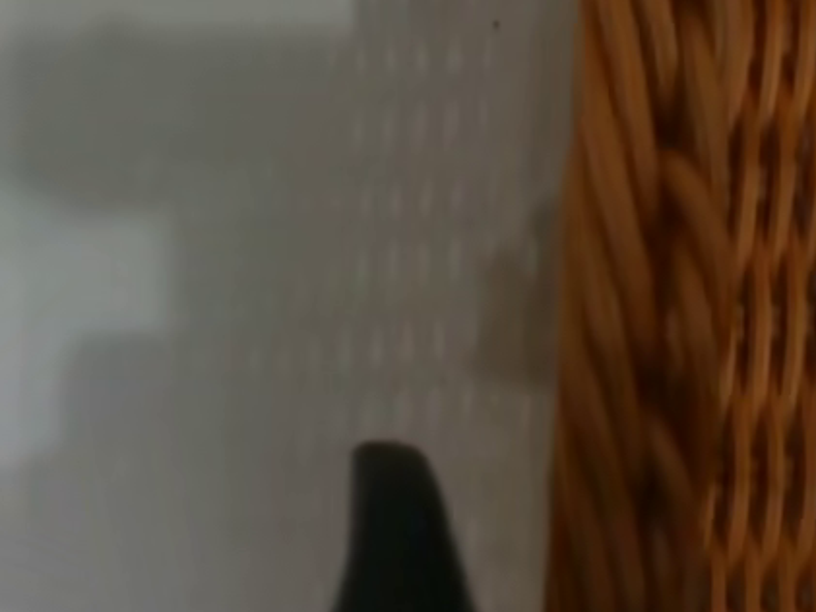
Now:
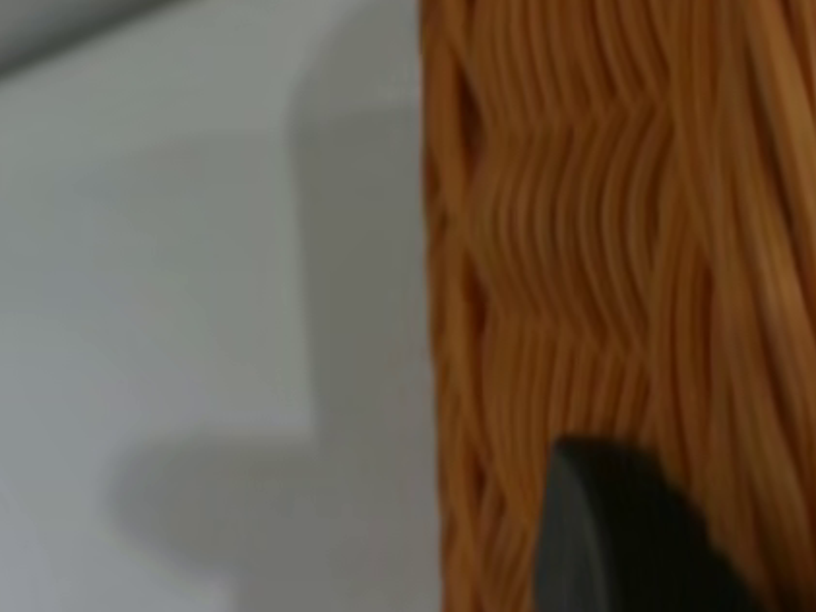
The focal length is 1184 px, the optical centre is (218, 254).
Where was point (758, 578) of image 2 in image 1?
on the gripper
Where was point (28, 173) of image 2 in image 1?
out of view
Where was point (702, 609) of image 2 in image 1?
on the gripper
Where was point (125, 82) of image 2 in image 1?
out of view
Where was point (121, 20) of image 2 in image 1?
out of view
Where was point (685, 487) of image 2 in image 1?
on the gripper
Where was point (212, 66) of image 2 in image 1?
out of view
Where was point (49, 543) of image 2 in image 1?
out of view
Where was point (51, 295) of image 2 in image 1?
out of view
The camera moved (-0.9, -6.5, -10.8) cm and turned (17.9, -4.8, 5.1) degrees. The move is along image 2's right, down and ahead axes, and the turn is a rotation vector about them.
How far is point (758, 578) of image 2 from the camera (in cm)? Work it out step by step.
In image 1: it moves with the camera, so can't triangulate
Depth by eye ≈ 9.9 cm
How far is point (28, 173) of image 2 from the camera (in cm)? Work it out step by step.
In image 1: out of view, so can't triangulate
Depth by eye ≈ 38.7 cm
